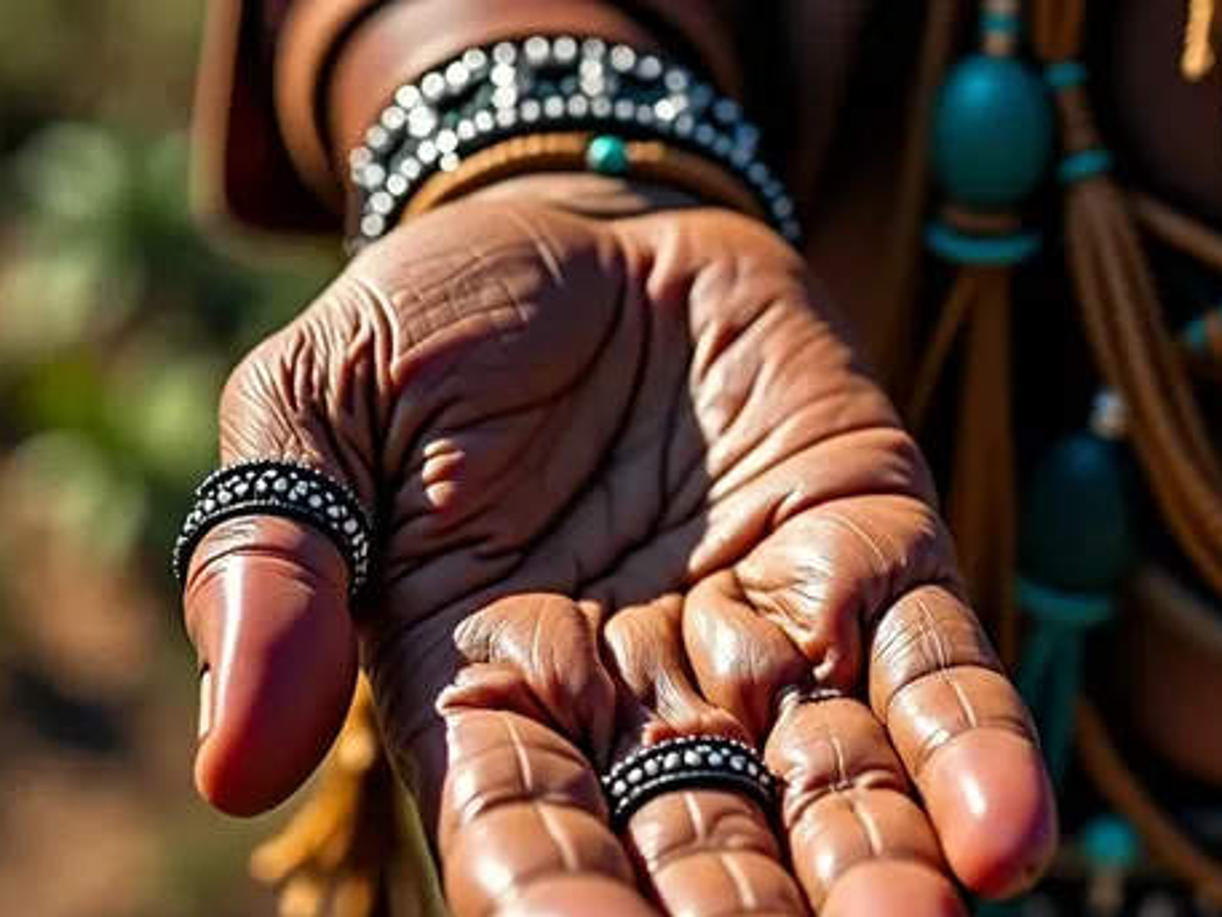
If I'm looking through this camera, how far away is the blue bead near 993,135 in centimetres? Answer in JSON.
=> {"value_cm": 66.5}
How long is the black and white beaded ring near 282,503 physically in centimetres? Answer in JSON.
=> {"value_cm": 2.8}
How long would the turquoise bead near 1081,517 be if I held it up to a ruler in centimetres? Answer in JSON.
=> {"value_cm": 2.9}
Tell me the distance from the camera to the tan fringe tassel near 980,442. Give it in centimetres. Answer in JSON.
=> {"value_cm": 68.5}
Do you know how wide the turquoise bead near 1081,517 is in centimetres? Answer in JSON.
=> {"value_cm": 2.1}
What's the grasp width for the blue bead near 993,135 in centimetres? Answer in JSON.
=> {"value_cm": 2.2}
